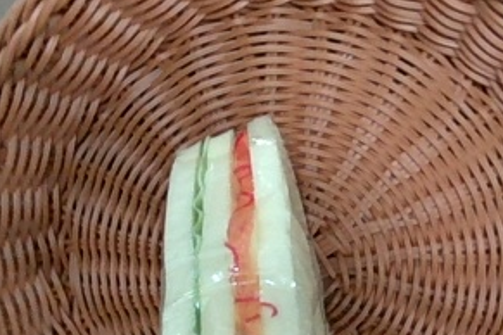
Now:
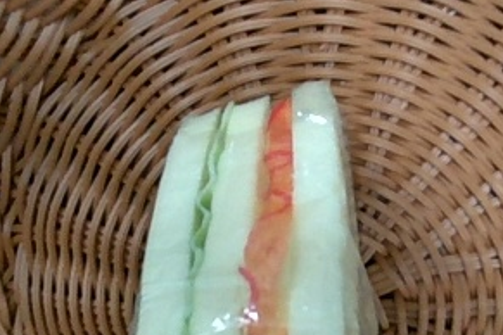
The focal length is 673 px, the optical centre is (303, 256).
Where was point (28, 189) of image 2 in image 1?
[73, 212]
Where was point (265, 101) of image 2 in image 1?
[230, 133]
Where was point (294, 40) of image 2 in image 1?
[246, 88]
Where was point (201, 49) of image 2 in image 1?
[183, 101]
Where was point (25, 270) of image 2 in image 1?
[77, 270]
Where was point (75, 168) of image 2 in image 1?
[105, 194]
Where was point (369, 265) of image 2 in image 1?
[316, 235]
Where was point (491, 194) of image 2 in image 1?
[392, 176]
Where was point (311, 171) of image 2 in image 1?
[264, 177]
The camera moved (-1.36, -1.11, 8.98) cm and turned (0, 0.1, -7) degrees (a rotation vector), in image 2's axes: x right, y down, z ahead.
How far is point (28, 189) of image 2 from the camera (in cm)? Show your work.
In image 1: (73, 212)
Lens distortion: small
With the camera's turn undone = (73, 212) rotated by (0, -0.1, 7) degrees = (79, 184)
Disparity in x = 79 - 28 = 51 px
Pixels from centre = 79 - 303 = -224 px
Depth = (focal length * move right - pixels from centre * move ahead) / disparity = (673 * (-1.36) - (-224) * 8.98) / 51 = (-915.28 - (-2011.52)) / 51 = 1096.24 / 51 = 21.5 cm
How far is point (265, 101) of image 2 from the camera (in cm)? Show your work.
In image 1: (230, 133)
Lens distortion: small
With the camera's turn undone = (230, 133) rotated by (0, -0.1, 7) degrees = (244, 125)
Disparity in y = 125 - 101 = 24 px
Pixels from centre = 125 - 256 = -131 px
Depth = (focal length * move down - pixels from centre * move ahead) / disparity = (673 * (-1.11) - (-131) * 8.98) / 24 = (-747.03 - (-1176.38)) / 24 = 429.35 / 24 = 17.9 cm
